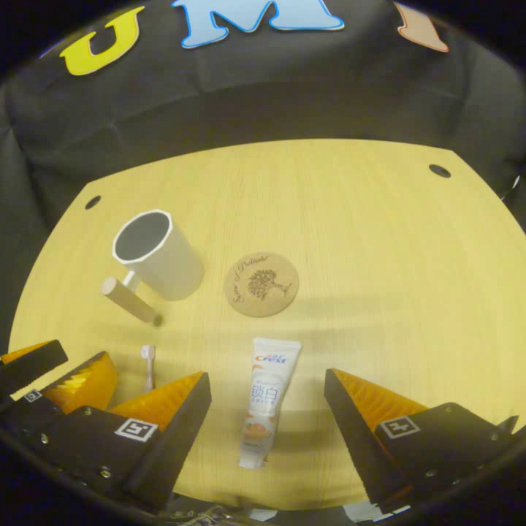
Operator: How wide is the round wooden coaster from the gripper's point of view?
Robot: That'd be about 3.8 inches.
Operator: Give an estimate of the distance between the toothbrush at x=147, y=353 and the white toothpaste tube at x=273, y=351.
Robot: Best guess: 6.5 inches.
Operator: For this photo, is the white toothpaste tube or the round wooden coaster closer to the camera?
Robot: The white toothpaste tube is nearer.
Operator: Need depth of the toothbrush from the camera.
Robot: Looks like 10.1 inches.
